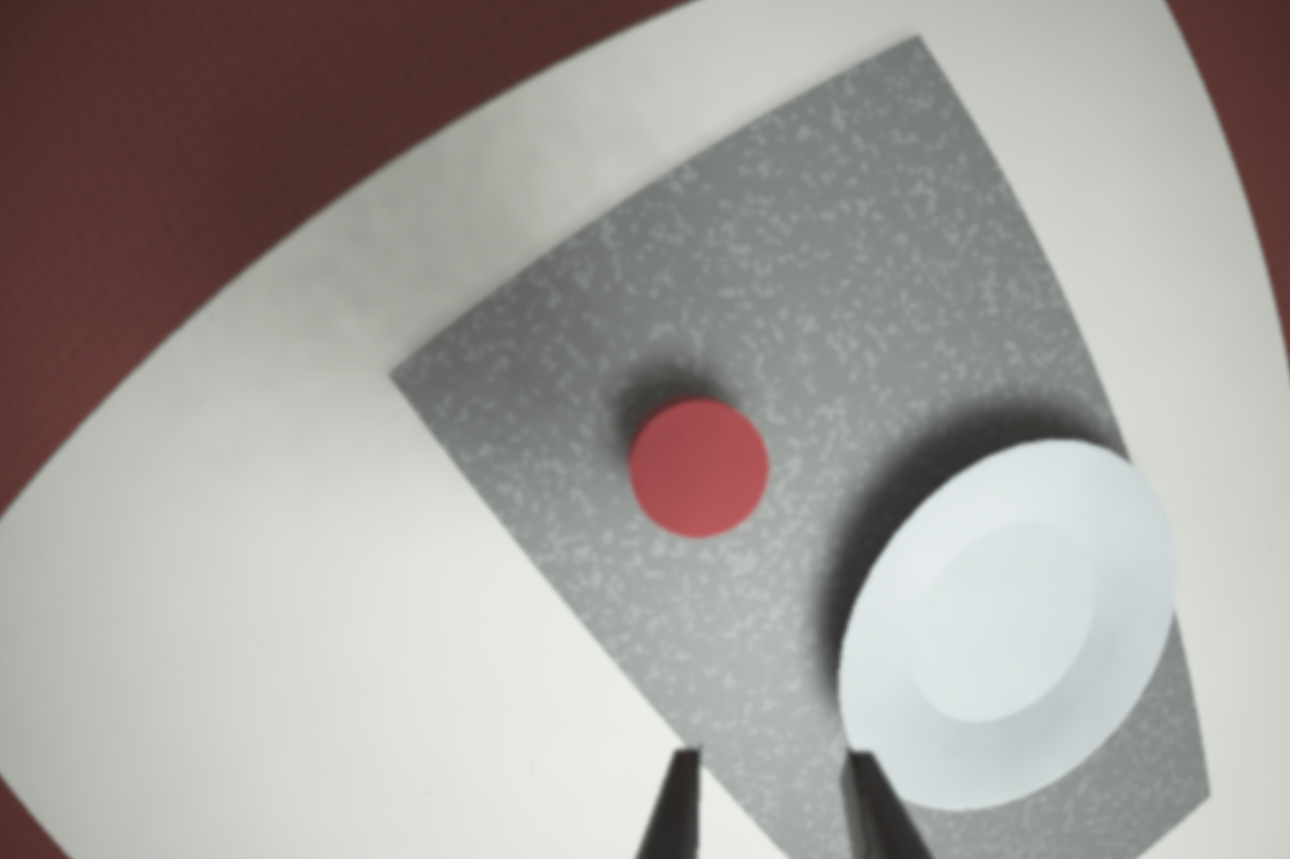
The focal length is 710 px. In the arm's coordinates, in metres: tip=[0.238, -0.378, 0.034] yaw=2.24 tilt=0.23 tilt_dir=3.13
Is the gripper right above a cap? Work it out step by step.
Cap: at (696, 465)
Spot straight below the gripper: (705, 590)
Error right in the image ≈ -0.007 m
Error up in the image ≈ 0.046 m
Image right, in the arm's axes = (cos(yaw), sin(yaw)) = (cos(2.24), sin(2.24)) = (-0.620, 0.784)
Image up, in the arm's axes = (-sin(yaw), cos(yaw)) = (-0.784, -0.620)
Move = error right × image right + error up × image up = -0.007 × (-0.620, 0.784) + 0.046 × (-0.784, -0.620) = (-0.032, -0.034) m
Goal = tip + move = (0.238, -0.378) + (-0.032, -0.034) = (0.206, -0.412) m
Distance to move = √((-0.032)² + (-0.034)²) = 0.047 m
Lined up (within 0.02 m)? 0.047 ≥ 0.02, so no
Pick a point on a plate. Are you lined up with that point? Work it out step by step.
Plate: at (1009, 624)
Spot straight below the gripper: (705, 590)
Error right in the image ≈ 0.119 m
Error up in the image ≈ -0.017 m
Image right, in the arm's axes = (cos(yaw), sin(yaw)) = (cos(2.24), sin(2.24)) = (-0.620, 0.784)
Image up, in the arm's axes = (-sin(yaw), cos(yaw)) = (-0.784, -0.620)
Move = error right × image right + error up × image up = 0.119 × (-0.620, 0.784) + (-0.017) × (-0.784, -0.620) = (-0.060, 0.104) m
Goal = tip + move = (0.238, -0.378) + (-0.060, 0.104) = (0.178, -0.274) m
Distance to move = √((-0.060)² + 0.104²) = 0.120 m
Lined up (within 0.02 m)? 0.120 ≥ 0.02, so no
